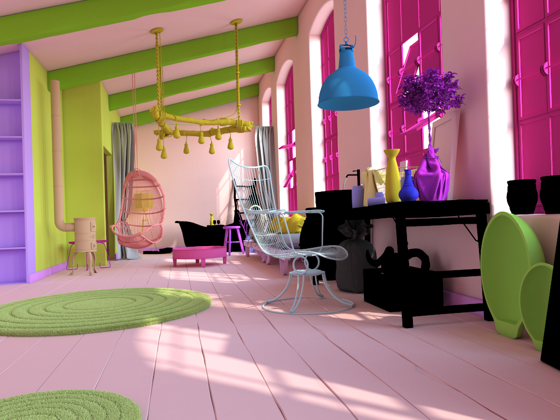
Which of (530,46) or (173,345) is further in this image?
(530,46)

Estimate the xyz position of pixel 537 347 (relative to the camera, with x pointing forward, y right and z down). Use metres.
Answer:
(2.53, 1.34, 0.69)

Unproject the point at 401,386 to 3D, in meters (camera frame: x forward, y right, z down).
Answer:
(2.07, 0.52, 0.73)

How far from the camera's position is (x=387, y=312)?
3637mm

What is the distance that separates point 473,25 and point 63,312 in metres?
3.72

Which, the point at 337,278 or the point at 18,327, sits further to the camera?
the point at 337,278

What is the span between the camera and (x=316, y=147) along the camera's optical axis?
760cm

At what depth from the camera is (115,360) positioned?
2605 mm

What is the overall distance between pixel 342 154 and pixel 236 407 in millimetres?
4679

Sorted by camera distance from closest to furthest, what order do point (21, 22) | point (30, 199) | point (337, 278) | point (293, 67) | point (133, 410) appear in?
point (133, 410), point (337, 278), point (21, 22), point (30, 199), point (293, 67)

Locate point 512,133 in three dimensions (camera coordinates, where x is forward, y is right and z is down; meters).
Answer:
(3.35, 1.60, -0.56)

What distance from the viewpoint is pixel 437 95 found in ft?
11.4

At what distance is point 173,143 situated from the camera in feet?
39.0

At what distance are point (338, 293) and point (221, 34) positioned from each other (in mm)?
5200

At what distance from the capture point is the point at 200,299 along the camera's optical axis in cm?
415

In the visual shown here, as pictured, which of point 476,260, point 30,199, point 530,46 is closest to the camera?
point 530,46

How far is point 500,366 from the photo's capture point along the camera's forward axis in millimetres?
2284

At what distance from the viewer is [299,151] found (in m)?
8.33

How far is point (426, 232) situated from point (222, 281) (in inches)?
103

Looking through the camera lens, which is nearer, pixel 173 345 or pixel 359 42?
pixel 173 345

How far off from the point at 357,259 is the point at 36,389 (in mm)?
3028

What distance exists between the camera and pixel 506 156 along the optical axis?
3.33 meters

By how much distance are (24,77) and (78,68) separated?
1.34 m
